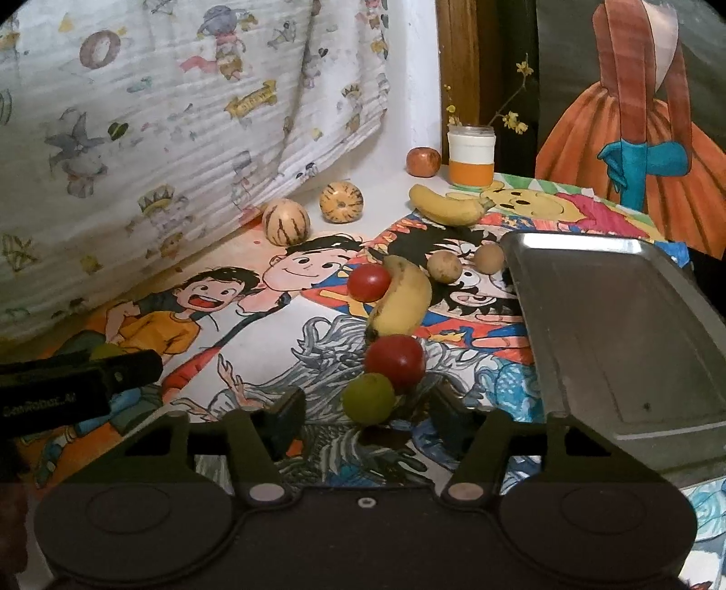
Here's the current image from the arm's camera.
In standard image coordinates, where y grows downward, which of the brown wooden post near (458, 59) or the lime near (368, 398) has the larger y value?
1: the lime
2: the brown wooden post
1

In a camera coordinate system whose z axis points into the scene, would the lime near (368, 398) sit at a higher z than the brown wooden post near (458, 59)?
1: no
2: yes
1

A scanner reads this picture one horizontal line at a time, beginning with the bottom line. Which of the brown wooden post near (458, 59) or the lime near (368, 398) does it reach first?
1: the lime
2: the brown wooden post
1

